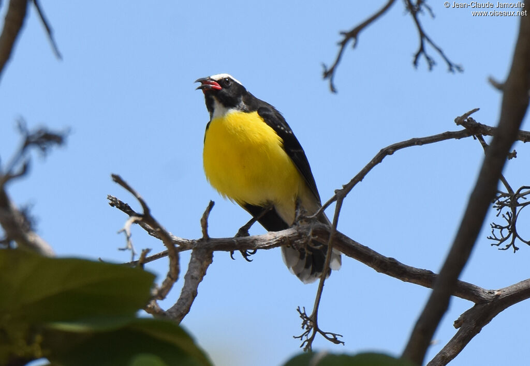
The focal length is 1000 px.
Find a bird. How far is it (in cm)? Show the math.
Pixel: (262, 167)
Edge pixels: (209, 77), (327, 275)
Span in the image = sqrt((327 - 209)**2 + (275 - 77)**2) = 230 px
Physical span ~ 9.6 cm
Depth = focal length * physical span / span in the image = 1000 * 9.6 / 230 = 41.7 cm
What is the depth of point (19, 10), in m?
0.196
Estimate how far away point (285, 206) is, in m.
0.419
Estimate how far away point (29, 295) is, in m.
0.182
